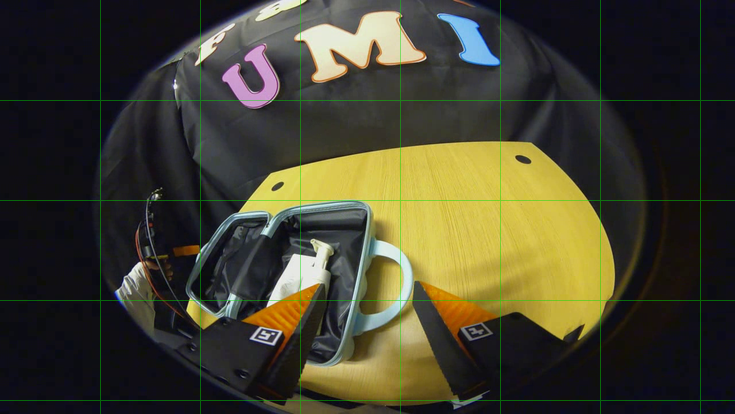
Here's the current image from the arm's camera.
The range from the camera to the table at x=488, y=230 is 29 cm.
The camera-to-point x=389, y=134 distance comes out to 58 cm.
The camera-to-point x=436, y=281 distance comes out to 26 cm.
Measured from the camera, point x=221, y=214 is 75 cm away.
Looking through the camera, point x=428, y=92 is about 44 cm away.
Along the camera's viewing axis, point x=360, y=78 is 42 cm out.
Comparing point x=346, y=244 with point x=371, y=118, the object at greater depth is point x=371, y=118.
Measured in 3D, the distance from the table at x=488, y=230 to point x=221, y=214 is 111 cm.
